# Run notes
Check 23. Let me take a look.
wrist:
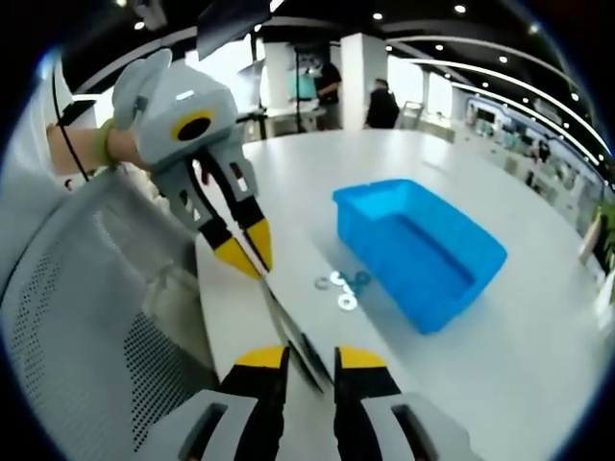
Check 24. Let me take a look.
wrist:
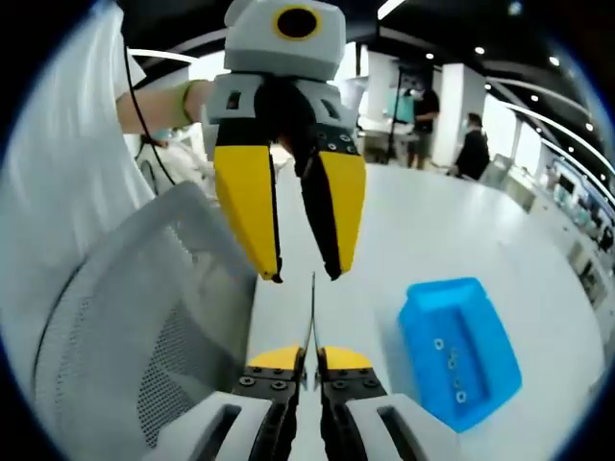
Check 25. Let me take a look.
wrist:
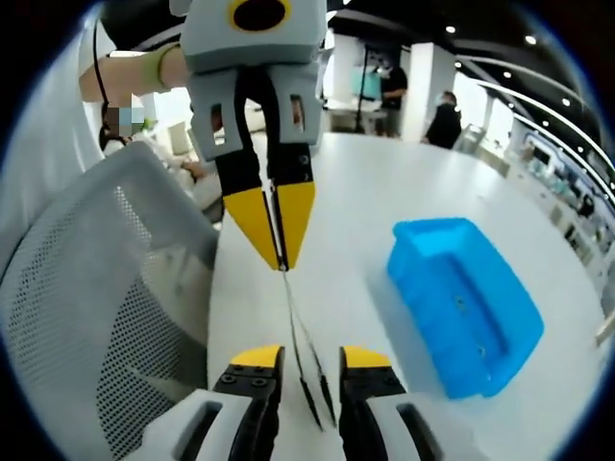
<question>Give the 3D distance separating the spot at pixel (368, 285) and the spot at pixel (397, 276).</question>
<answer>Roughly 31 mm.</answer>
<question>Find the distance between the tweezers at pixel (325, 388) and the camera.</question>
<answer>It's about 123 mm away.</answer>
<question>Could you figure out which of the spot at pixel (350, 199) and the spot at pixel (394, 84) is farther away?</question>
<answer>The spot at pixel (394, 84) is the farther one.</answer>
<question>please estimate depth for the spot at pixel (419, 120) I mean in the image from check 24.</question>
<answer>About 1742 mm from the camera.</answer>
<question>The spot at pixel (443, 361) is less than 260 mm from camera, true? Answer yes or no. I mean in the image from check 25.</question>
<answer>Yes</answer>
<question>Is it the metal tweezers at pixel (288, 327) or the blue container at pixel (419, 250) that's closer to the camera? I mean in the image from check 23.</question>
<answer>The metal tweezers is nearer.</answer>
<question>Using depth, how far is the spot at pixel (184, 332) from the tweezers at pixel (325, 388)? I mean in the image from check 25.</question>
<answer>About 135 mm apart.</answer>
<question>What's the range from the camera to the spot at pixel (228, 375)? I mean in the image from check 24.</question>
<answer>185 mm.</answer>
